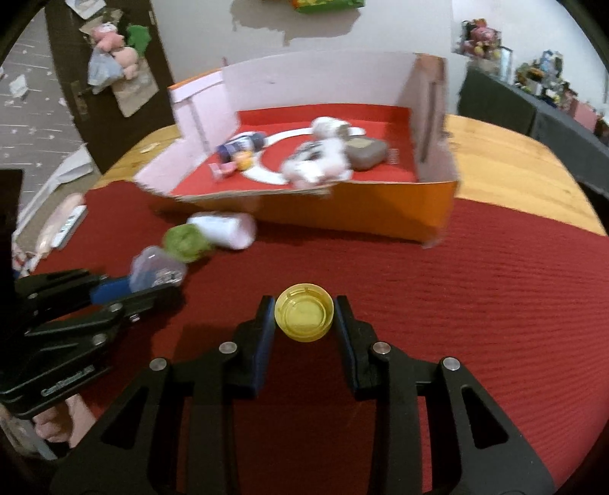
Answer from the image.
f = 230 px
Let me know whether the yellow translucent cap located at x=305, y=317 is farther from the camera than 26 centimeters. Reply YES or NO. -> NO.
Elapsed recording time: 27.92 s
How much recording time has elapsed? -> The elapsed recording time is 27.92 s.
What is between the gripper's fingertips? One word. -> Cap
Estimate the distance from the camera to the box located at x=381, y=205. Measure in centimeters. -> About 12.5 centimeters.
I want to know how far the box located at x=381, y=205 is from the yellow translucent cap located at x=305, y=317. Measure in centimeters. -> About 7.3 centimeters.
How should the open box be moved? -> Keep it level, supporting the base.
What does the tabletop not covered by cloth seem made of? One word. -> Wood
